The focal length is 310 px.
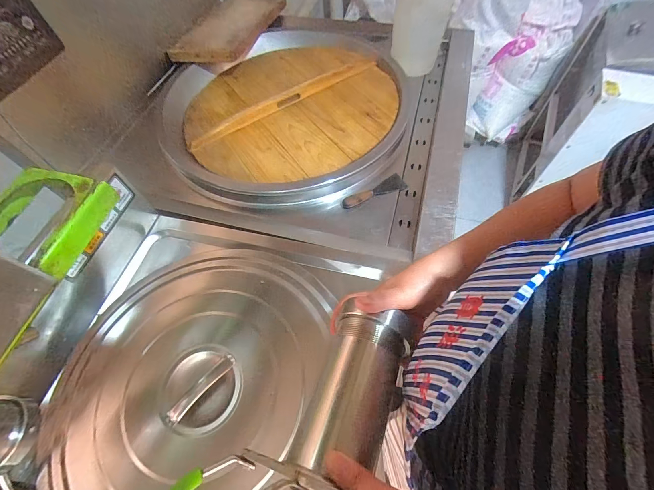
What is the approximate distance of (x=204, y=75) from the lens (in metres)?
1.120

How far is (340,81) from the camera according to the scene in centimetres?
102.7

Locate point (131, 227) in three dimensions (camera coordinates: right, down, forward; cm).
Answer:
(-47.2, -4.1, 73.8)

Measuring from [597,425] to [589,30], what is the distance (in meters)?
2.026

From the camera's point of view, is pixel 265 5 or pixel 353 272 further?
pixel 265 5

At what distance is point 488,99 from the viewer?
5.981 ft

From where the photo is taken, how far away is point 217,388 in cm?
49.3

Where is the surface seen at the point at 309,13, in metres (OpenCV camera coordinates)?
(-0.102, -1.329, 1.750)

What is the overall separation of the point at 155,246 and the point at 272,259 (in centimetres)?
30.5

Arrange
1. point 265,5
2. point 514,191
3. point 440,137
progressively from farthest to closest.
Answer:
1. point 514,191
2. point 265,5
3. point 440,137

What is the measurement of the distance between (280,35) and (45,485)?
1413 mm

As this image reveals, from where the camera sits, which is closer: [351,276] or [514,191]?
[351,276]

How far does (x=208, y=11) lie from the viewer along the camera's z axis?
1218mm

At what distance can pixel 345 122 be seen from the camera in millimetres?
935

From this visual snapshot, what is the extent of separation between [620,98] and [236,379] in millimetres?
1427

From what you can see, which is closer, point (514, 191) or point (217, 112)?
point (217, 112)

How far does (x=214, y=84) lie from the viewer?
110.3 centimetres

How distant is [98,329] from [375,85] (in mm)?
999

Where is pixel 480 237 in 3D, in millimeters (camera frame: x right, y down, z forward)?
(174, -9, 347)

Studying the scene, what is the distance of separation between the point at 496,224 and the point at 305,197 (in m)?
0.528

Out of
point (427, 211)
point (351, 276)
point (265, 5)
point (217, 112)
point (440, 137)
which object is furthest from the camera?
point (265, 5)

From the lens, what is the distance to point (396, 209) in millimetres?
816

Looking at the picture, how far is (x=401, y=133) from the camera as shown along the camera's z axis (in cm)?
91.5
